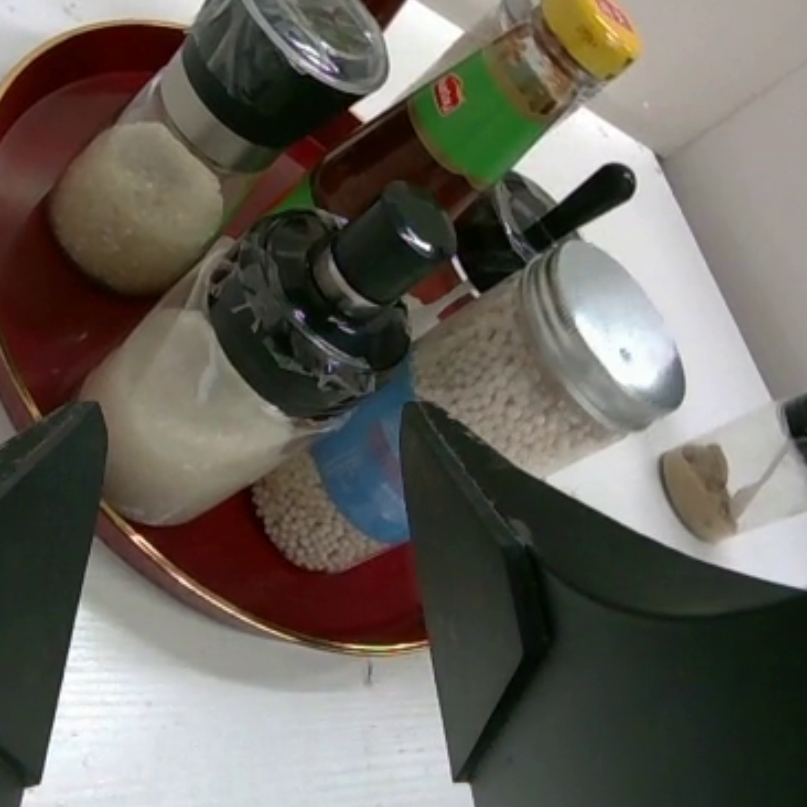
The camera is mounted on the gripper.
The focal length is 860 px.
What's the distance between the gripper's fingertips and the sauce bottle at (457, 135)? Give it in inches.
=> 6.1
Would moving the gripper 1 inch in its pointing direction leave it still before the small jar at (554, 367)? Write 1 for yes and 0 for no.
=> 1
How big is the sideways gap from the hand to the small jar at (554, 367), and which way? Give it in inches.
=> right: 3.2
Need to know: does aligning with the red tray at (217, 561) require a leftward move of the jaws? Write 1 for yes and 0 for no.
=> 1
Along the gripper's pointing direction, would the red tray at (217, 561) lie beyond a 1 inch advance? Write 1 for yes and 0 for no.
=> 1
